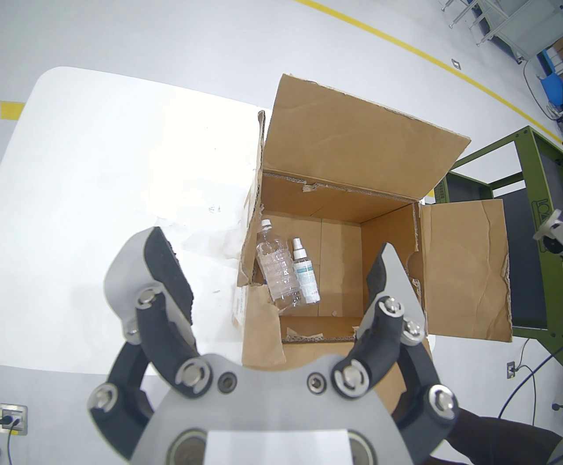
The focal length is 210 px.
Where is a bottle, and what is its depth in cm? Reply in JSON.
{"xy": [272, 251], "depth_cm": 41.4}
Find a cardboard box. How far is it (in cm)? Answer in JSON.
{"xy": [345, 170], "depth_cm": 32.2}
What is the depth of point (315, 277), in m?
0.47
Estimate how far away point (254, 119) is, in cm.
50.2
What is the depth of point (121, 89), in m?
0.43
